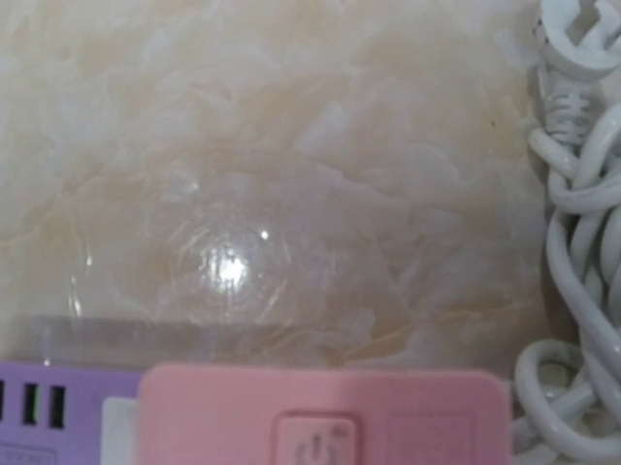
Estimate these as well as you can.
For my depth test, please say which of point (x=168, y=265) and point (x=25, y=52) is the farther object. Point (x=25, y=52).
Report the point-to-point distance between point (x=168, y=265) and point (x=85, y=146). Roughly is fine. ~0.06 meters.
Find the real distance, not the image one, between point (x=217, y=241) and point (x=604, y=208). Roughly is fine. ~0.13 meters.
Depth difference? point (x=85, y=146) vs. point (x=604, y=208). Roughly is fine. ~0.05 meters.
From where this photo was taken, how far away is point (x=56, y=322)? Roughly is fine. ~0.17 meters.
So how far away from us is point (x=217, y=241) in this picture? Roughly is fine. ~0.17 meters.
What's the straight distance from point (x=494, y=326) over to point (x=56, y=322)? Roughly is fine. ~0.16 meters.
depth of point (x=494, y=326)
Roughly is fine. ~0.16 meters.
